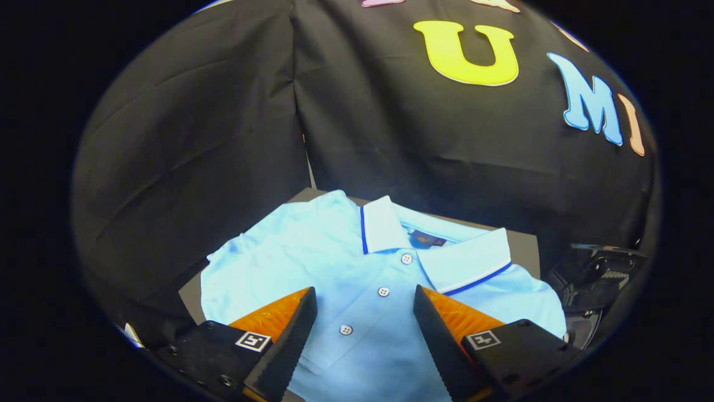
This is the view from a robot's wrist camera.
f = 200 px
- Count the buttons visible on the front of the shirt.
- Three buttons
- Give the 3D distance separating the light blue polo shirt at [313, 259] and pixel [459, 315].
- Taking depth into account, the light blue polo shirt at [313, 259] and pixel [459, 315] are 14.0 centimeters apart.
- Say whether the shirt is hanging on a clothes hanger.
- No
- What's the camera depth reading for pixel [506, 259]?
- From where the picture was taken, pixel [506, 259] is about 13.8 centimeters away.
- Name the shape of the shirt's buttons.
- Round
- Checking: how far is pixel [281, 199] from my camera right now?
- The z-distance from the camera to pixel [281, 199] is 70.2 centimeters.
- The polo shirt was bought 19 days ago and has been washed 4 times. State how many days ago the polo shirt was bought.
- The polo shirt was bought 19 days ago.
- what is distance of the light blue polo shirt at [313, 259] to the camera
- From where the picture was taken, the light blue polo shirt at [313, 259] is about 18.5 centimeters away.
